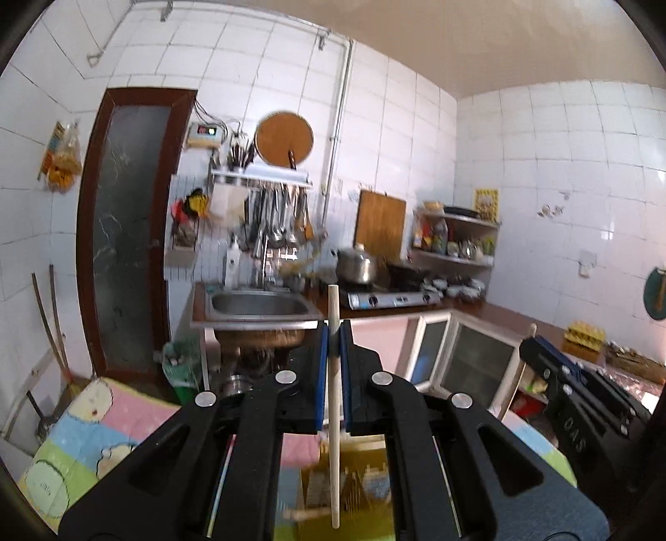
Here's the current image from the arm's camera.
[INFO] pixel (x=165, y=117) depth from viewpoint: 1.060 m
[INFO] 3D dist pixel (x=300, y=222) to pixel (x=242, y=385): 0.973 m
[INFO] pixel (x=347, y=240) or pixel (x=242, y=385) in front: pixel (x=242, y=385)
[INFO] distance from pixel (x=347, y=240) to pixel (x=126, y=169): 1.498 m
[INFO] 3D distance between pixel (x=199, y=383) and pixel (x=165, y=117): 1.449 m
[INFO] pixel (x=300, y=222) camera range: 1.503 m
